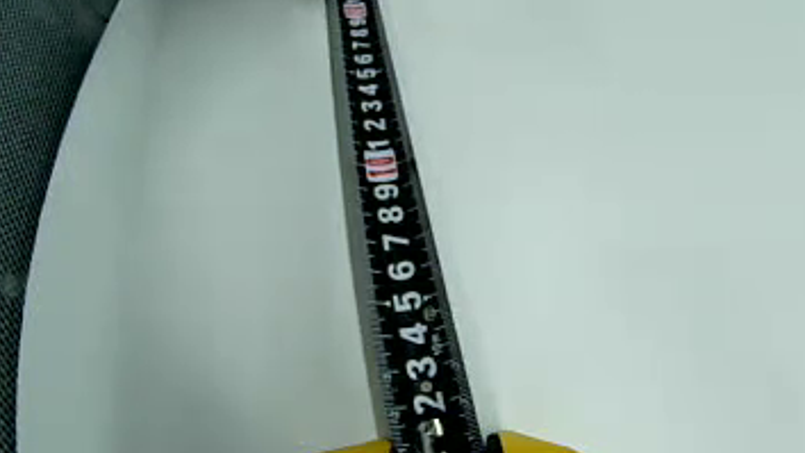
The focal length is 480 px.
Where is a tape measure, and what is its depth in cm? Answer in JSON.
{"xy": [417, 360], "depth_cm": 12.8}
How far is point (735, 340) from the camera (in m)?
0.134
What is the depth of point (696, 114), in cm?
18.4
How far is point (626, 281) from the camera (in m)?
0.148
